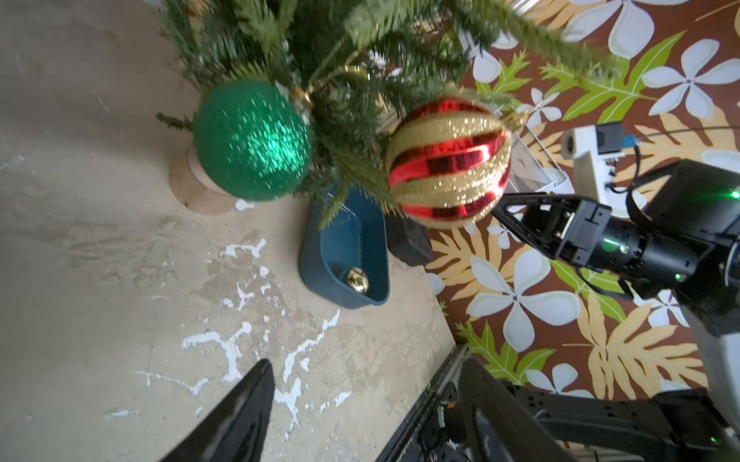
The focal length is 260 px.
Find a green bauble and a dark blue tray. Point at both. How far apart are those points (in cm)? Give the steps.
Green bauble: at (250, 132), depth ~ 11.6 cm
Dark blue tray: at (350, 244), depth ~ 53.8 cm
Gap in the image plane ~ 7.4 cm
Depth gap = 53.8 - 11.6 = 42.2 cm
Distance = sqrt(gap in the image plane**2 + depth gap**2) = sqrt(7.4**2 + 42.2**2) = 42.8 cm
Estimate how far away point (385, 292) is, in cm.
45.8
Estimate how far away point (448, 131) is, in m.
0.144
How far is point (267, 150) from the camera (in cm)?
12.0
